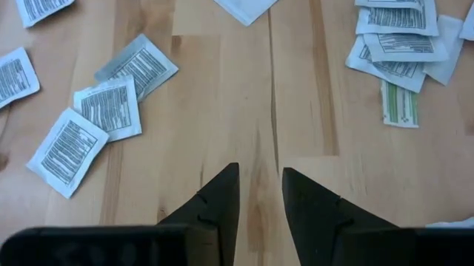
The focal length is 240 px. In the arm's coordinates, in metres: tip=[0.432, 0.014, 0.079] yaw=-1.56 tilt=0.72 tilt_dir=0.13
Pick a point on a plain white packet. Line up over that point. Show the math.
Plain white packet: pixel (106, 103)
Going straight down, the gripper lands at: (263, 194)
Offset right in the image ≈ -0.124 m
Offset up in the image ≈ 0.072 m
Image right, in the arm's axes = (cos(yaw), sin(yaw)) = (cos(-1.56), sin(-1.56)) = (0.011, -1.000)
Image up, in the arm's axes = (-sin(yaw), cos(yaw)) = (1.000, 0.011)
Move = offset right × image right + offset up × image up = -0.124 × (0.011, -1.000) + 0.072 × (1.000, 0.011) = (0.071, 0.125) m
Goal = tip + move = (0.432, 0.014) + (0.071, 0.125) = (0.503, 0.139) m
Length of the move = √(0.071² + 0.125²) = 0.144 m
Lined up to begin with (within 0.02 m)? 0.144 ≥ 0.02, so no
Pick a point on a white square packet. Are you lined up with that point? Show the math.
White square packet: pixel (75, 141)
Going straight down, the gripper lands at: (263, 194)
Offset right in the image ≈ -0.147 m
Offset up in the image ≈ 0.042 m
Image right, in the arm's axes = (cos(yaw), sin(yaw)) = (cos(-1.56), sin(-1.56)) = (0.011, -1.000)
Image up, in the arm's axes = (-sin(yaw), cos(yaw)) = (1.000, 0.011)
Move = offset right × image right + offset up × image up = -0.147 × (0.011, -1.000) + 0.042 × (1.000, 0.011) = (0.040, 0.147) m
Goal = tip + move = (0.432, 0.014) + (0.040, 0.147) = (0.472, 0.161) m
Length of the move = √(0.040² + 0.147²) = 0.152 m
Lined up (within 0.02 m)? 0.152 ≥ 0.02, so no
